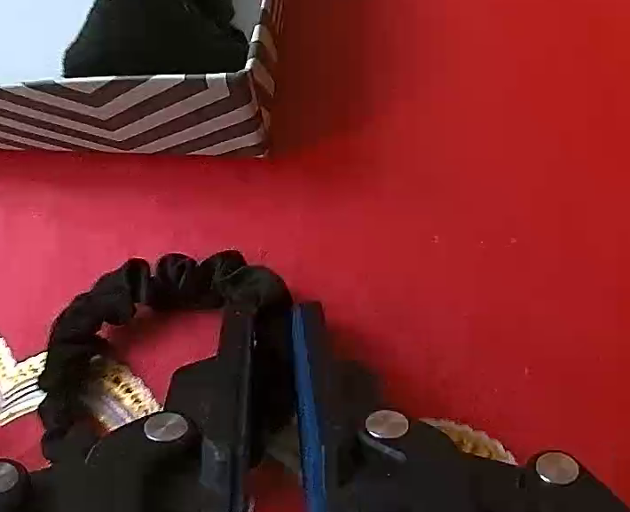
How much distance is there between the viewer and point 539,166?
14.8 cm

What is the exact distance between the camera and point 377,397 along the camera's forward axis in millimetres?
94

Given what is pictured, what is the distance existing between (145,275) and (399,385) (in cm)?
6.9

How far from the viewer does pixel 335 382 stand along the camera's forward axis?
0.10 m

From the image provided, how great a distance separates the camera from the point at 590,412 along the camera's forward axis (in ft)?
0.40

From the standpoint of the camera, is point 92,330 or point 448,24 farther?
point 448,24

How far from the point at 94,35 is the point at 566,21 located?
159 millimetres

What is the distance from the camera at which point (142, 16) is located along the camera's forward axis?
13.7cm

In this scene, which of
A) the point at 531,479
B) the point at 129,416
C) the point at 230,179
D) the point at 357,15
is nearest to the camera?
the point at 531,479

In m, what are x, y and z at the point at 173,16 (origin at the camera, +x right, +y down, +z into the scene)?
(-0.039, -0.066, 0.138)

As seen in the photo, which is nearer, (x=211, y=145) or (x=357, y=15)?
(x=211, y=145)

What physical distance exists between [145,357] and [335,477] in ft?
0.25

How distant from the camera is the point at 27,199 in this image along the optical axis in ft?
0.51

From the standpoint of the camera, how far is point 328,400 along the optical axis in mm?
89

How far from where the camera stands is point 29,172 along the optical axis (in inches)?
6.30

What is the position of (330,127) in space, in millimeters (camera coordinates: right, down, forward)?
(5, -38, 159)

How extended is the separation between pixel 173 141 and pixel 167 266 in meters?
0.04

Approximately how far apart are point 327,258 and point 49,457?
0.290 feet

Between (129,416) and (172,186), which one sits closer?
(129,416)

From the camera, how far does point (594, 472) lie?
11.5 centimetres

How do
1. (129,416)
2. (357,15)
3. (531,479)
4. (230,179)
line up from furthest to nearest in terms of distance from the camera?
(357,15)
(230,179)
(129,416)
(531,479)

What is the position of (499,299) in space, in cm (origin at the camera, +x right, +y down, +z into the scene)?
(4.7, 1.2, 13.5)

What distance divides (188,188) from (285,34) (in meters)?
0.07
